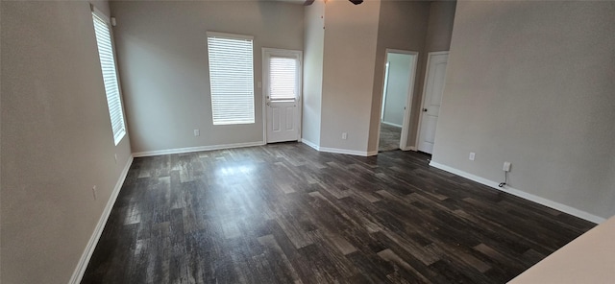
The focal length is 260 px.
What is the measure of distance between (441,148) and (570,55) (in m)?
1.98

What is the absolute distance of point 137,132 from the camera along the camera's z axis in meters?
4.55

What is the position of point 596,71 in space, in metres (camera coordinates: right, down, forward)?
(3.10, -0.76, 2.79)

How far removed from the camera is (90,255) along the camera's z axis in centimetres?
211

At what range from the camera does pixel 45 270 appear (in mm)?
1511

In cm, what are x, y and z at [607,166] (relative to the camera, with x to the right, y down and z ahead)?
(323, 26, 279)

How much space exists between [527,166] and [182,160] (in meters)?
5.18

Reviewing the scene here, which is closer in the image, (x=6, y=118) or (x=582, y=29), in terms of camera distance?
(x=6, y=118)

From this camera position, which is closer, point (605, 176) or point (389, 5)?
point (605, 176)

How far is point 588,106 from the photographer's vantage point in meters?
2.86

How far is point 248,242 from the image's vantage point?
2.36 meters

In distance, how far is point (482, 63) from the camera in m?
3.70

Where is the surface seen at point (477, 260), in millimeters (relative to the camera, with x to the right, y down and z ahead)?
(1447, 1012, 2211)

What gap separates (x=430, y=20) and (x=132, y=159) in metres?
5.96

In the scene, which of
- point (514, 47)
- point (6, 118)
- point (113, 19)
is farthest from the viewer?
point (113, 19)

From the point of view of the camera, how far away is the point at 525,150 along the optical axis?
339 cm

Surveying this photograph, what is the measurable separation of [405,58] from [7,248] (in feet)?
26.8

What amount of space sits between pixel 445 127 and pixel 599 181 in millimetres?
1867

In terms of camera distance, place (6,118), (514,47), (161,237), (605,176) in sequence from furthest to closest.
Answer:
(514,47) > (605,176) > (161,237) > (6,118)

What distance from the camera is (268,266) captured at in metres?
2.07

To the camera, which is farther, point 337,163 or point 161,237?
point 337,163

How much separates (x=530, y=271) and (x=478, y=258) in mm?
1812

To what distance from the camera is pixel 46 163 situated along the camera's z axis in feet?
5.49
